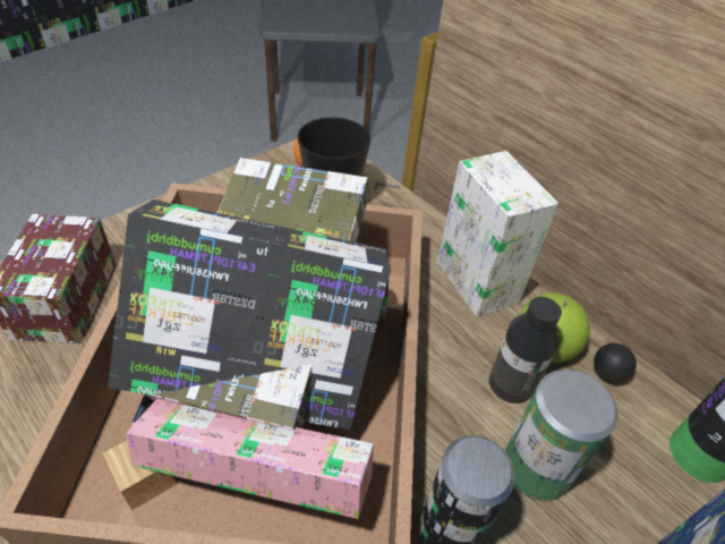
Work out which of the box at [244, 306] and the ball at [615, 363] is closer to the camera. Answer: the box
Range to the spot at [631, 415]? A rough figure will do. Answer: 24 in
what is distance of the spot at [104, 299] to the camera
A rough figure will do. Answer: 26 in
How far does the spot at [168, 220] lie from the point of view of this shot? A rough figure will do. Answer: 18 in
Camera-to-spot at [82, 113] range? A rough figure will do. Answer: 96 in
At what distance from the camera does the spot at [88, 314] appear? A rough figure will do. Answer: 25 in
